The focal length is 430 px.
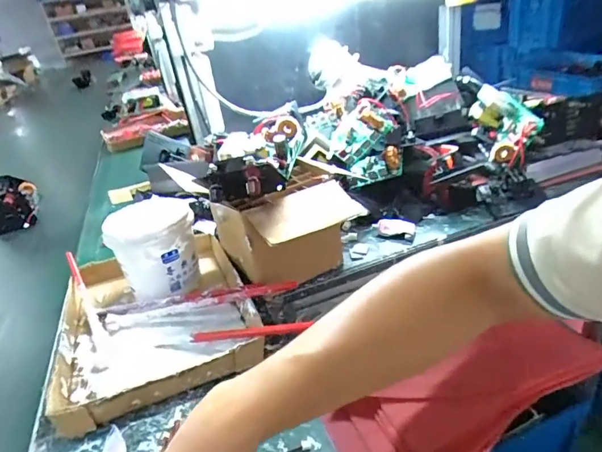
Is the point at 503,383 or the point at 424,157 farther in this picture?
the point at 503,383

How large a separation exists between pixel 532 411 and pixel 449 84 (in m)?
0.668

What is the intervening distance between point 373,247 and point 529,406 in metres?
0.495

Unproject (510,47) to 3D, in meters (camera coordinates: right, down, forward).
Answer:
(0.798, -0.678, 1.640)

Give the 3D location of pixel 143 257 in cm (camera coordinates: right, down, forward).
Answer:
(-21.7, 4.4, 59.5)

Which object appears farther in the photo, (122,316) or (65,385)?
(122,316)

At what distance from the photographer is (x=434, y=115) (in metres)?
0.841

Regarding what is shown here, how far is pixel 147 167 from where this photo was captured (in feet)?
2.946

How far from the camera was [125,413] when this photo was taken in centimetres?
46.5

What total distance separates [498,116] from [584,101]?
14.7 centimetres

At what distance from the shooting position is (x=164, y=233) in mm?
599

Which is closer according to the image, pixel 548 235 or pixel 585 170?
pixel 548 235

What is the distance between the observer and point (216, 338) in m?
0.523

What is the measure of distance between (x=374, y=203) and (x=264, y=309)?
0.953 feet

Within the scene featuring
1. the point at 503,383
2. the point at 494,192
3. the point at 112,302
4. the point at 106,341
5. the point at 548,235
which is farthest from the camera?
the point at 503,383

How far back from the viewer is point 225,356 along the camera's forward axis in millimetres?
480

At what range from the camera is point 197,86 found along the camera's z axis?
1.033 meters

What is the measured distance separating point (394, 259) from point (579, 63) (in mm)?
1830

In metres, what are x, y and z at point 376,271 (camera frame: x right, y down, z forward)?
(0.113, 0.068, 0.648)

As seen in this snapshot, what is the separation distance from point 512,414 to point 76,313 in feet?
2.631

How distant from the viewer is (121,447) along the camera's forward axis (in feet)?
1.332

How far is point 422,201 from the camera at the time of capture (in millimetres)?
763

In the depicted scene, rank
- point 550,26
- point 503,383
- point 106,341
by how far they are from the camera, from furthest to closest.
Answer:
point 550,26, point 503,383, point 106,341
